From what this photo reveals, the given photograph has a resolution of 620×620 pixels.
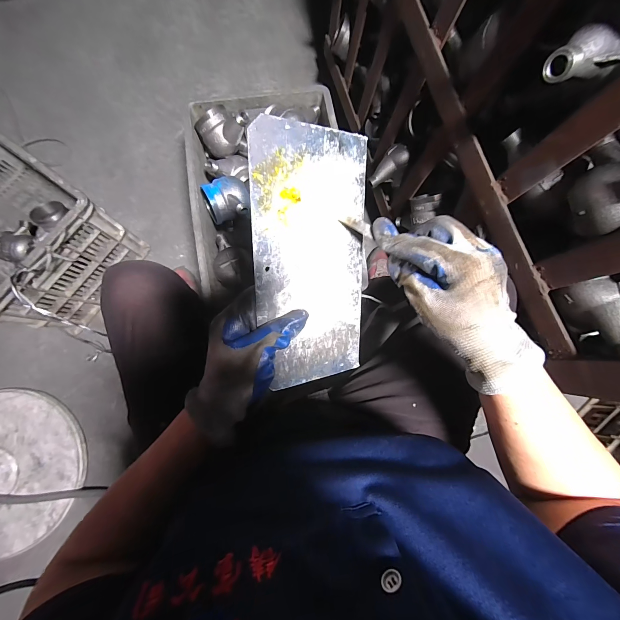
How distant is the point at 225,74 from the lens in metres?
0.897

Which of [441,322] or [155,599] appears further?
[441,322]

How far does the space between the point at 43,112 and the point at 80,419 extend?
90.0 cm

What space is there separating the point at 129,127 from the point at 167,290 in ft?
2.682

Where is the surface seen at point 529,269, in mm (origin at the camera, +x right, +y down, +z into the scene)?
(299, -55, 381)

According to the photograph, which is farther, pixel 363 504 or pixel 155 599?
pixel 363 504

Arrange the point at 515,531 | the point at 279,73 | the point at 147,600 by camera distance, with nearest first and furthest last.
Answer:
1. the point at 147,600
2. the point at 515,531
3. the point at 279,73

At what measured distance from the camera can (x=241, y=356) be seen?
224 millimetres

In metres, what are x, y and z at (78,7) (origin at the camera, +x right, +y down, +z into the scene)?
(-0.723, -0.945, 0.872)

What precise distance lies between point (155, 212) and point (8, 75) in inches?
24.52

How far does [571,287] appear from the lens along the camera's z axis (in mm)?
344

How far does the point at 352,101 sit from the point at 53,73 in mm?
918

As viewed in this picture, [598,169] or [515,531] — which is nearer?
[515,531]

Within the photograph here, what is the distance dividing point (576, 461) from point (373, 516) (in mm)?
199

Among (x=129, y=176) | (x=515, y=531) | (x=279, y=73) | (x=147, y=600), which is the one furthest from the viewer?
(x=279, y=73)

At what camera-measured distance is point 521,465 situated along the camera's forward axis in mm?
258

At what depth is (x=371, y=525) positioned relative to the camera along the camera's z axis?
0.176 m

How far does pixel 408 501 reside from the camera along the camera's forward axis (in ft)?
0.604

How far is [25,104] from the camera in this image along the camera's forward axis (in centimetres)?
82.8

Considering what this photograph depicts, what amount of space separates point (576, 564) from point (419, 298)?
18.0cm

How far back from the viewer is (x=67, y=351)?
762 millimetres

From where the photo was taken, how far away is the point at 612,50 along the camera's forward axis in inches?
9.58

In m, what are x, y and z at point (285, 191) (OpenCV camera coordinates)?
(-0.020, -0.100, 0.235)
